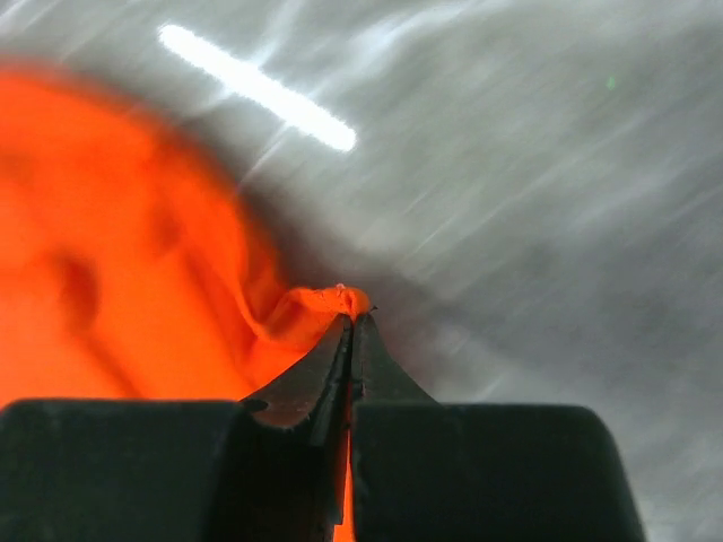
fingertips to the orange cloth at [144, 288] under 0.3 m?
Yes.

